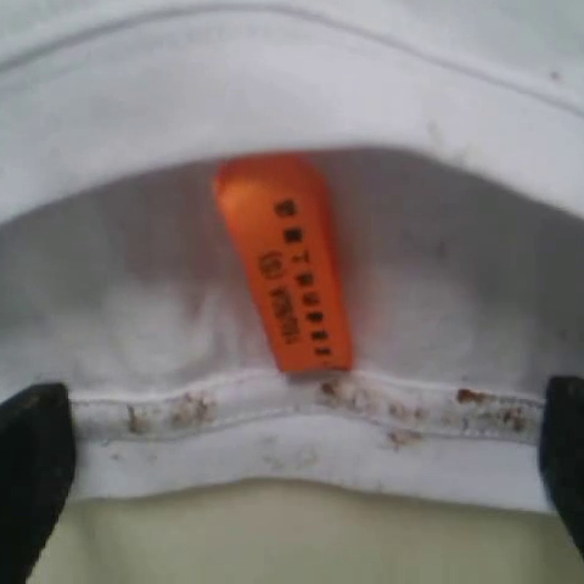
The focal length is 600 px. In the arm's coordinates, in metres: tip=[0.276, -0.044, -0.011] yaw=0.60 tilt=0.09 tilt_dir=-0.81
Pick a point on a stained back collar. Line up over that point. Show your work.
Stained back collar: at (315, 415)
Where the gripper would land: (308, 416)
Offset right in the picture ≈ 0.001 m
Offset up in the picture ≈ 0.000 m
Picture right, in the arm's axes = (cos(yaw), sin(yaw)) = (cos(0.60), sin(0.60)) = (0.825, 0.565)
Picture up, in the arm's axes = (-sin(yaw), cos(yaw)) = (-0.565, 0.825)
Move = offset right × picture right + offset up × picture up = 0.001 × (0.825, 0.565) + 0.000 × (-0.565, 0.825) = (0.001, 0.001) m
New position = tip + move = (0.276, -0.044) + (0.001, 0.001) = (0.277, -0.043) m
Length of the move = √(0.001² + 0.001²) = 0.001 m
Lined up before the move (within 0.02 m)? 0.001 < 0.02, so yes
